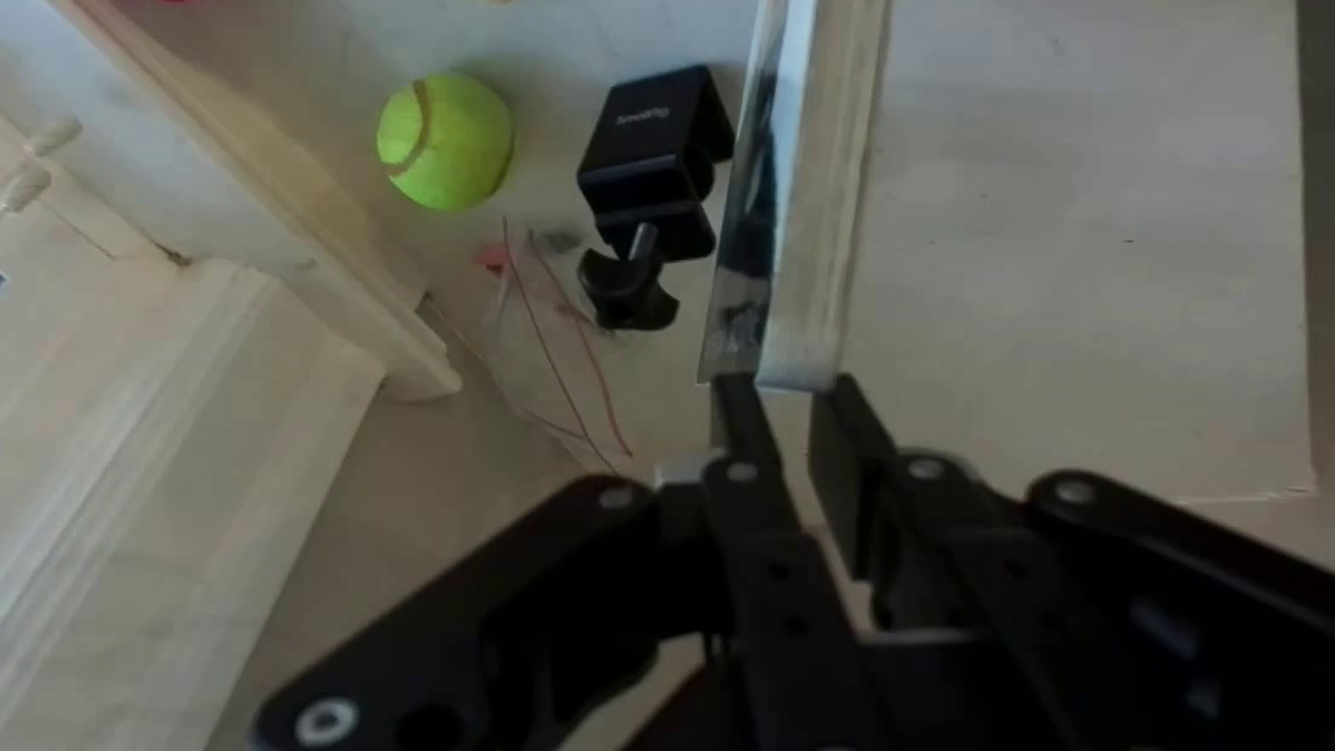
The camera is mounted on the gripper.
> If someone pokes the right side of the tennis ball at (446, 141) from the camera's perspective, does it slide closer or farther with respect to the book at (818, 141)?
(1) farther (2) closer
1
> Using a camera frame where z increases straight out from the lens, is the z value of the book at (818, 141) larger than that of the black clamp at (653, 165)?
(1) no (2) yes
1
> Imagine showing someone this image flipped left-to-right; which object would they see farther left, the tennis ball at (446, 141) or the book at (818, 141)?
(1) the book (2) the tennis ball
1
